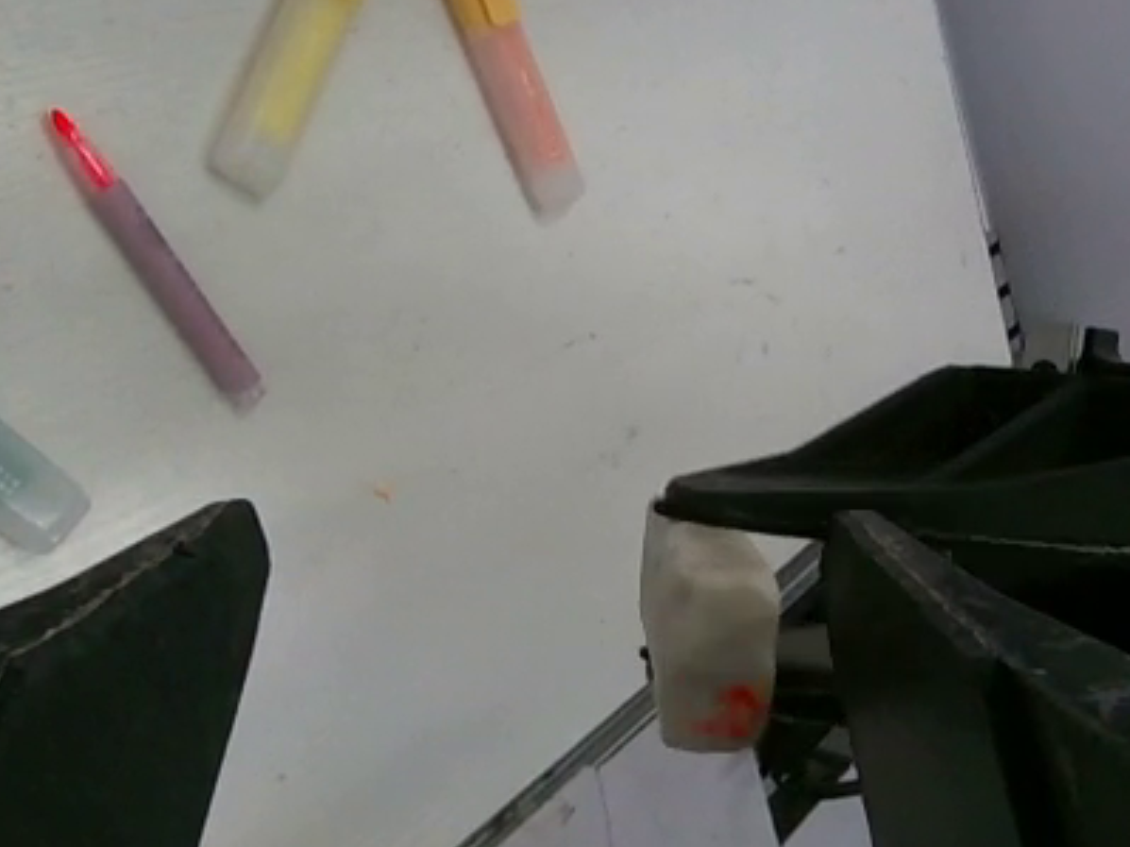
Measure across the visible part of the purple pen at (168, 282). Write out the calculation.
Physical size ≈ 10.9 cm
Endpoints: (49, 112), (254, 404)
Apparent size = √((254 − 49)² + (404 − 112)²) = 357 px
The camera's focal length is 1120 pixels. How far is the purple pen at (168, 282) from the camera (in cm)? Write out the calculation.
Depth = focal length × physical size / apparent size = 1120 × 10.9 / 357 = 34.2 cm
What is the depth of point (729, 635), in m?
0.131
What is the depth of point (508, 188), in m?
0.445
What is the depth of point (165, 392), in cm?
35.4
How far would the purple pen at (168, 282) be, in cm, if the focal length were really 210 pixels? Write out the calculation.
Depth = focal length × physical size / apparent size = 210 × 10.9 / 357 = 6.4 cm
